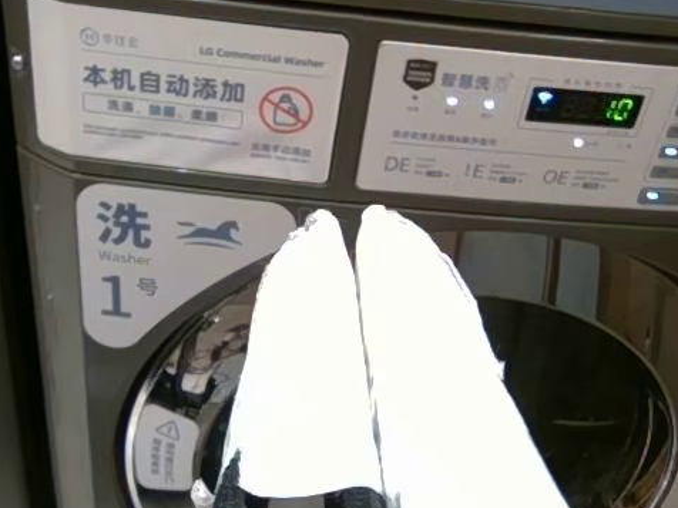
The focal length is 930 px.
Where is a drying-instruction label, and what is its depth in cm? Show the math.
Location: (193, 94)
Edges: (35, 72), (337, 111)
Span in pixels = √((337 − 35)² + (111 − 72)²) = 305 px
True span ≈ 18.7 cm
Depth = focal length × true span ÷ span in pixels = 930 × 18.7 ÷ 305 = 57.0 cm
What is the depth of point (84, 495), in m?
0.841
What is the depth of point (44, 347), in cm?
74.6
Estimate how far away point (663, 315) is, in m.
0.693
